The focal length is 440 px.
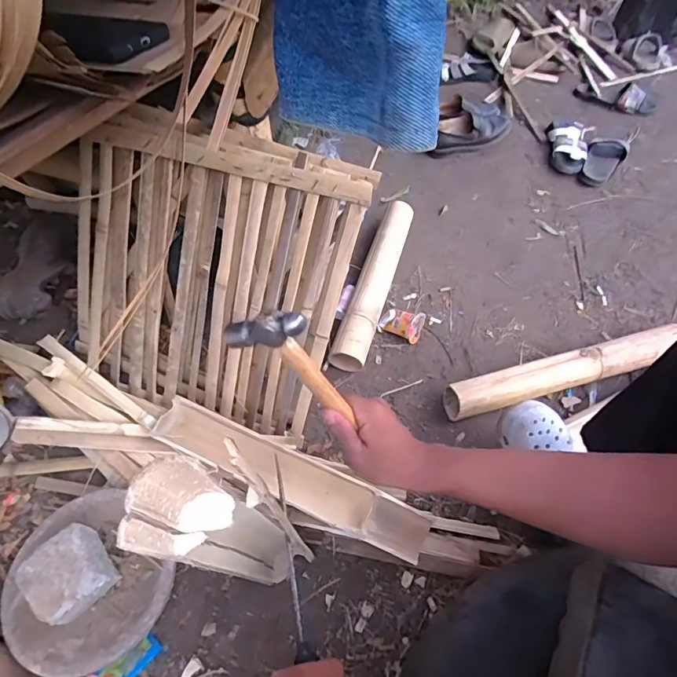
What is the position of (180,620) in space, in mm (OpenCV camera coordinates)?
(-250, 445, 696)

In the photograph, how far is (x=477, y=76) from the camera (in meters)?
1.515

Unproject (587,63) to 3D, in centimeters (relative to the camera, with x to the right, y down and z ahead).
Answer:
(91.8, -101.6, 162.6)

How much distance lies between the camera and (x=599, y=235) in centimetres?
116.7

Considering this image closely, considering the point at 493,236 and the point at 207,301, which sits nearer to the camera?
the point at 207,301

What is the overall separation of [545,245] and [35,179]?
135.6 cm

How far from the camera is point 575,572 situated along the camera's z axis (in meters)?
0.512

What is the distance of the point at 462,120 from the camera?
1331 mm

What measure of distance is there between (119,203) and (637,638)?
0.928 m

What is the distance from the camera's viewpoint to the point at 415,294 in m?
1.067

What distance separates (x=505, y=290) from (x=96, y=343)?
930 millimetres

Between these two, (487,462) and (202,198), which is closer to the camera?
(487,462)

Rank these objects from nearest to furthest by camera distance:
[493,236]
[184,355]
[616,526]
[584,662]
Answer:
1. [616,526]
2. [584,662]
3. [184,355]
4. [493,236]

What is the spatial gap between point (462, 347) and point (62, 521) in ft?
2.712

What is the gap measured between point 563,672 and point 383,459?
0.287 meters

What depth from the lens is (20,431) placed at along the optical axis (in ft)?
2.643

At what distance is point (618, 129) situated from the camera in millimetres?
1391

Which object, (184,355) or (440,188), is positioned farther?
(440,188)

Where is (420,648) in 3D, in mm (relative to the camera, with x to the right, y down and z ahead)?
(93, 352, 500)

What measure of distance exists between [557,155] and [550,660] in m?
1.278

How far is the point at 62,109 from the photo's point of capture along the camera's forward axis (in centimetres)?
39.0

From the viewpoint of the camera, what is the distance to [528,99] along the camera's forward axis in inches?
57.24

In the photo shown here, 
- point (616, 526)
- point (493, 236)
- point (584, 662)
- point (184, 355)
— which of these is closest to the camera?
point (616, 526)
